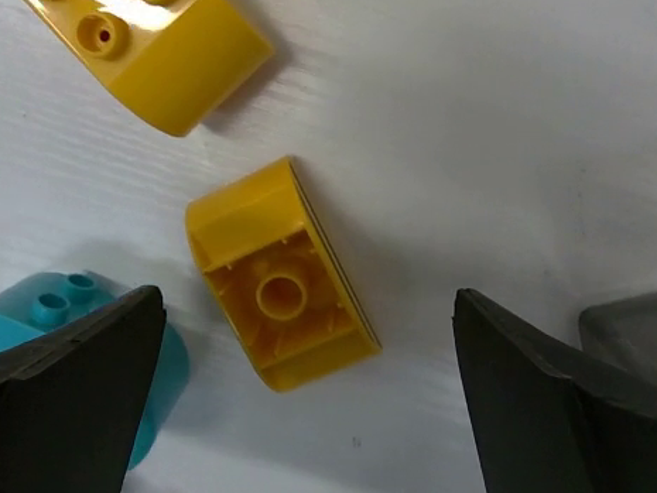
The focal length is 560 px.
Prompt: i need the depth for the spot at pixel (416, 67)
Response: 14.7 cm

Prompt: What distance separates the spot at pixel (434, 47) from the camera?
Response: 14.6 cm

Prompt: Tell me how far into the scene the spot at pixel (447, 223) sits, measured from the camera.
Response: 15.9 cm

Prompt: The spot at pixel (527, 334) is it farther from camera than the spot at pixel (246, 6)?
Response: no

